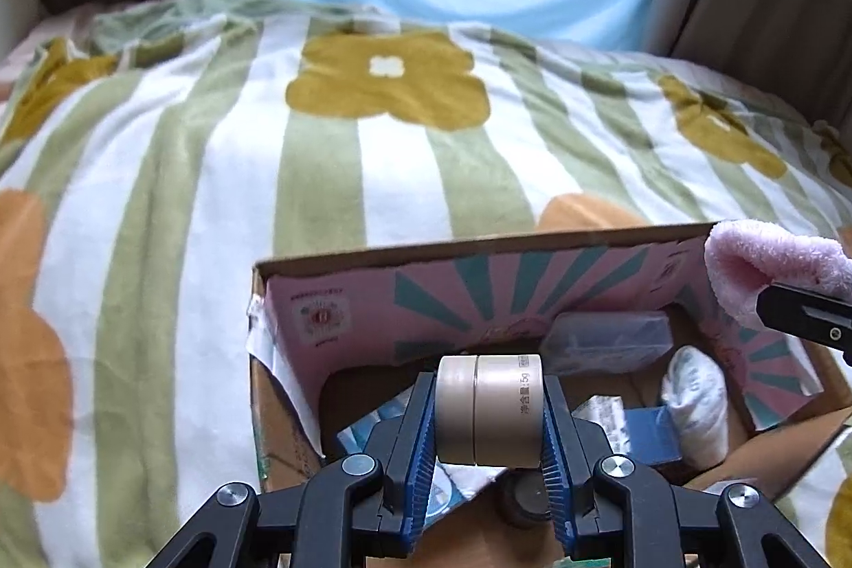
need width of the small beige jar
Answer:
0.028 metres
So how far is the open cardboard box at (323, 278) from the flowered striped blanket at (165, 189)?
Answer:
0.199 metres
